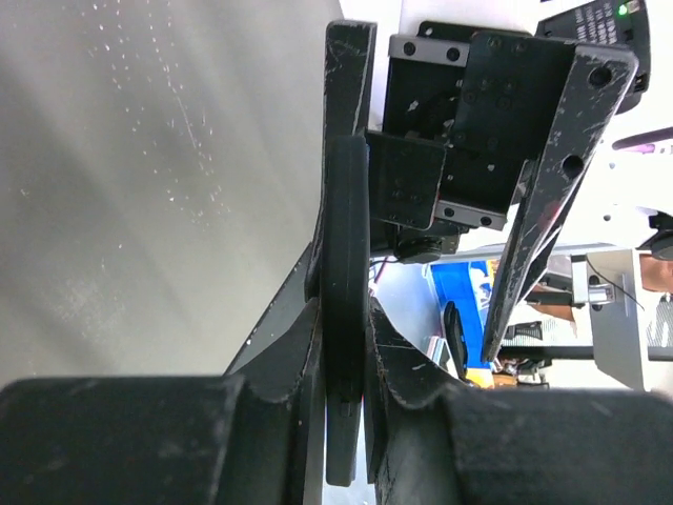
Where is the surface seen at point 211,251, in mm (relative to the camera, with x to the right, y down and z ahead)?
(-104, -1, 328)

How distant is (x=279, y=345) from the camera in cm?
9.7

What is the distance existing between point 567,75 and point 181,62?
27.4cm

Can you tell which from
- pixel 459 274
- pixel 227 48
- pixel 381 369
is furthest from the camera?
pixel 459 274

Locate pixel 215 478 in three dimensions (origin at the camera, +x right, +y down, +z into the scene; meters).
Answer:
(-0.010, 0.018, 0.033)

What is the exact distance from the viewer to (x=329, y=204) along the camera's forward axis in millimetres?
121

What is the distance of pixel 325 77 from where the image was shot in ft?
0.61

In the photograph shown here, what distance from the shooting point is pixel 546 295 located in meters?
1.39

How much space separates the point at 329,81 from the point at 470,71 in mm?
62

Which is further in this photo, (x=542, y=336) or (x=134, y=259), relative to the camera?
(x=542, y=336)

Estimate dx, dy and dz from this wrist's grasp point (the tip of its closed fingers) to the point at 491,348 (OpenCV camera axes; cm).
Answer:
(5.7, 1.8, 1.0)

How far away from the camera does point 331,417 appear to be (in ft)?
0.41

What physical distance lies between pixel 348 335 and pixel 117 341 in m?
0.19

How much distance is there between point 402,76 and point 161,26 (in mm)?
208

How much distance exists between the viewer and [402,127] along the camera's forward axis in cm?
21.3

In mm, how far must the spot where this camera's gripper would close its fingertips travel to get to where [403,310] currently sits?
591

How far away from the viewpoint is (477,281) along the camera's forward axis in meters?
1.01

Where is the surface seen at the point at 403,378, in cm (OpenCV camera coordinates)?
(1.1, 2.3, 7.6)

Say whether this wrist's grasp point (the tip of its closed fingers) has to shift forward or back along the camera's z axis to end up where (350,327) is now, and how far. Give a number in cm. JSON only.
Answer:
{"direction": "back", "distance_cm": 3.2}

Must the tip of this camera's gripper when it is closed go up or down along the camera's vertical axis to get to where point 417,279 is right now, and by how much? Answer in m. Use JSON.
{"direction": "down", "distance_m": 0.033}

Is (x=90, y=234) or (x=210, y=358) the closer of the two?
(x=90, y=234)

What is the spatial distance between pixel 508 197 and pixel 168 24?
0.911 feet

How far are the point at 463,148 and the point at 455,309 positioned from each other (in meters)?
0.77

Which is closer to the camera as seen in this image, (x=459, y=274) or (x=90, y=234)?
(x=90, y=234)

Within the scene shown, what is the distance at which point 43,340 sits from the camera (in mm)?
212

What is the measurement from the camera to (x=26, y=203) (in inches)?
8.30

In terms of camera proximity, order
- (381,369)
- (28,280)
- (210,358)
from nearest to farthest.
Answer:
1. (381,369)
2. (28,280)
3. (210,358)
